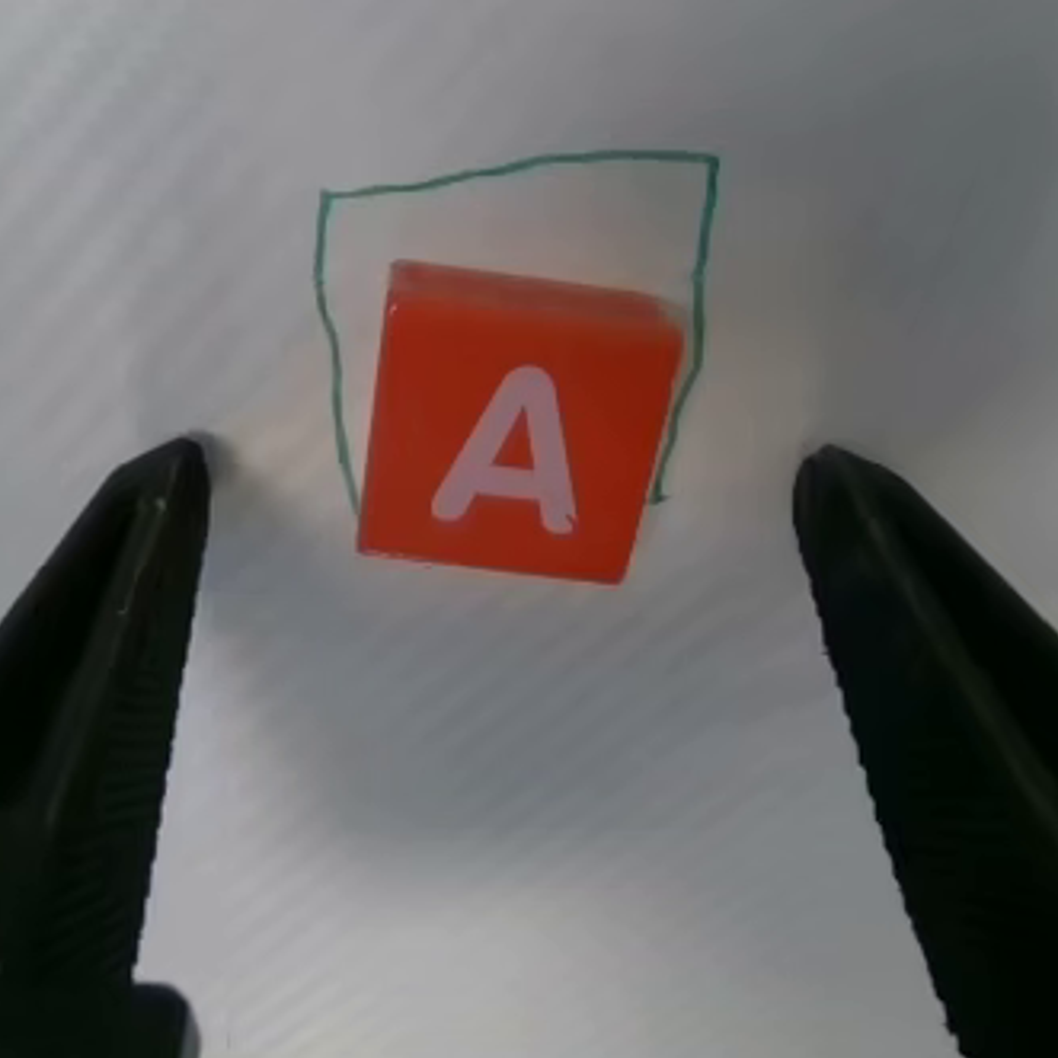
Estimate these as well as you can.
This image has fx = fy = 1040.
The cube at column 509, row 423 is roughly 3 cm across.
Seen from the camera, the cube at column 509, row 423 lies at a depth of 11 cm.
